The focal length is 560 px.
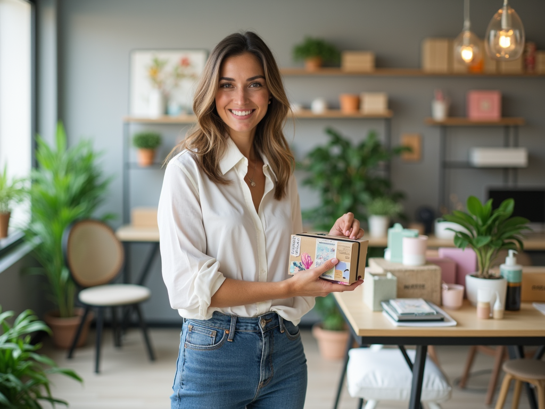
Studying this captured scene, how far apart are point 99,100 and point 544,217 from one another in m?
3.82

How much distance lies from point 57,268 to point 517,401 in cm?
327

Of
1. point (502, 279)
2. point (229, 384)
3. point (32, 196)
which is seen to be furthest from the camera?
point (32, 196)

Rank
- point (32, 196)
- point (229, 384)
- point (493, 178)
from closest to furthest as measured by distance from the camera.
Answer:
point (229, 384) < point (32, 196) < point (493, 178)

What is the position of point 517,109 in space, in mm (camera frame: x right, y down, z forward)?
(2093, -808, 4766)

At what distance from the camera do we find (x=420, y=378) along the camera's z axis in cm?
205

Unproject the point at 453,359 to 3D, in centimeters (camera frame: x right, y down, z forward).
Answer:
(134, 115, 412)

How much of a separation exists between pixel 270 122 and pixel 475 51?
1.93 metres

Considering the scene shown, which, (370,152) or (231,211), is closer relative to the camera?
(231,211)

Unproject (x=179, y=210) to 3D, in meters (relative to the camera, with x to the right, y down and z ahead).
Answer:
(-0.24, 0.02, 1.43)

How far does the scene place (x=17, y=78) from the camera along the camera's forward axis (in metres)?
4.27

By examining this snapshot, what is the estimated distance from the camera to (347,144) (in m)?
4.22

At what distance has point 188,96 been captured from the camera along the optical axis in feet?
15.3

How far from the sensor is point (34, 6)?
175 inches

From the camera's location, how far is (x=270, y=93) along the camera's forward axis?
165cm

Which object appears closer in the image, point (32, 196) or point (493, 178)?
point (32, 196)

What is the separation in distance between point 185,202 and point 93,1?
3900 millimetres

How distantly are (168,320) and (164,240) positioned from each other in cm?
363

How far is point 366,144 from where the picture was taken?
13.8 feet

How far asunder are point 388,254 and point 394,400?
0.62m

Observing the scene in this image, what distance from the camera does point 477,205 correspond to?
2.28 m

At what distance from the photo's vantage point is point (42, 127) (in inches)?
183

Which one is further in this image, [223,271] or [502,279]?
[502,279]
